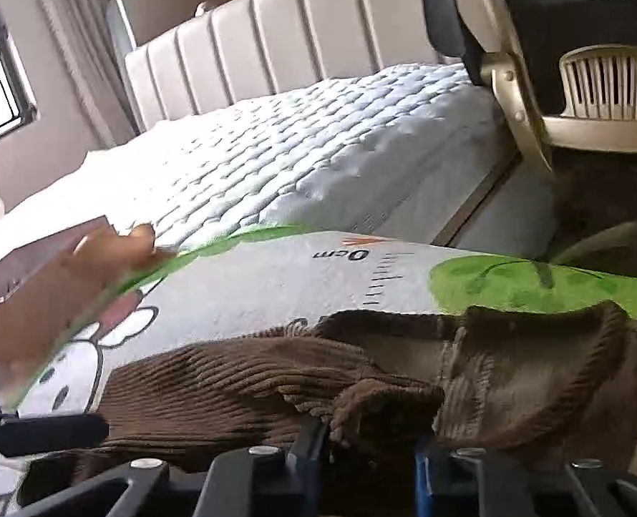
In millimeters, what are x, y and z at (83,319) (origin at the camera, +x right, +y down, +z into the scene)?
(-212, 51, 446)

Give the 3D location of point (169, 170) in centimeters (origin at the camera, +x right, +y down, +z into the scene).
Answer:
(-29.1, -17.4, 101.0)

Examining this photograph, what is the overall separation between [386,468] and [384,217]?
56.2 centimetres

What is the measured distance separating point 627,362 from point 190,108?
1.855 meters

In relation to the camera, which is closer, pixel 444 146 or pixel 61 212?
pixel 444 146

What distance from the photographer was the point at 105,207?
36.34 inches

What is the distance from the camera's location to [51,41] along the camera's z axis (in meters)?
2.351

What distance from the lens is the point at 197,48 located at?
1697mm

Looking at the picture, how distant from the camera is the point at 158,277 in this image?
451mm

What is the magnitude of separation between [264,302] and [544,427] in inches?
7.78

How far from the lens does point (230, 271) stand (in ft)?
1.292

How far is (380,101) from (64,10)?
2.229 metres

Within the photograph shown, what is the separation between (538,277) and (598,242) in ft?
2.914

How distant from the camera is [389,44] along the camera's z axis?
129.7 cm

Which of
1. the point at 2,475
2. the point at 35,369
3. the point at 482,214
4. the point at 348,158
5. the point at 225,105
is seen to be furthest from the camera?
the point at 225,105

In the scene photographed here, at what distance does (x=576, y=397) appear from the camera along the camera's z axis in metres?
0.173

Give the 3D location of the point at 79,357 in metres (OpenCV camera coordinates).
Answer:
(-0.182, 0.071, 0.374)

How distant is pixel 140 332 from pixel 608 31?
812 millimetres

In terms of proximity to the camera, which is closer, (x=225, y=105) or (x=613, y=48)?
(x=613, y=48)

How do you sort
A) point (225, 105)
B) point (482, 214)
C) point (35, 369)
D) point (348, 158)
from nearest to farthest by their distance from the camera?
point (35, 369), point (348, 158), point (482, 214), point (225, 105)

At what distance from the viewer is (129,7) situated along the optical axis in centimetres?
194.3

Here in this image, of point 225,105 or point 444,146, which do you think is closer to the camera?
point 444,146

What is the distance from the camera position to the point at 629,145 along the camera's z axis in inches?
28.58
